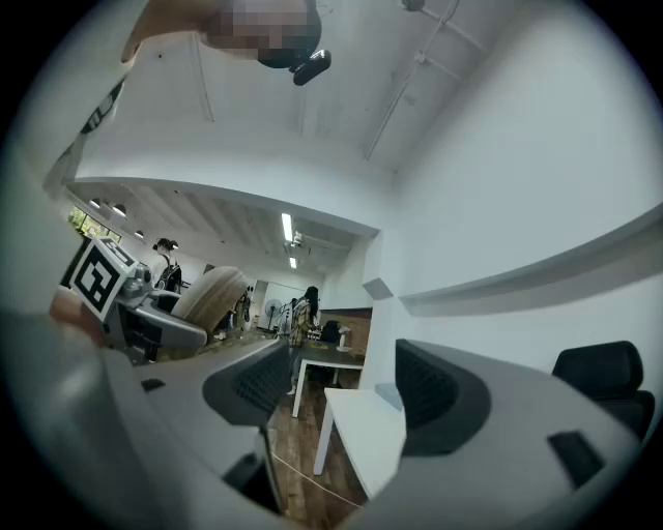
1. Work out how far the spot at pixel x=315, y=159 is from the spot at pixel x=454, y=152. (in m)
Close to 1.40 m.
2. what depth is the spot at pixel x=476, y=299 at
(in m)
I'd estimate 0.69 m.
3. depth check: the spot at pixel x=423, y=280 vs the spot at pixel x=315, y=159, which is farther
I think the spot at pixel x=315, y=159.
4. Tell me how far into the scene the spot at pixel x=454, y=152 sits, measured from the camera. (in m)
I'd estimate 0.83 m.
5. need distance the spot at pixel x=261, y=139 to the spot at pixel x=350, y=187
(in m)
My estimate is 1.32 m.
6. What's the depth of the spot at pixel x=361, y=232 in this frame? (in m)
1.64 m or so.
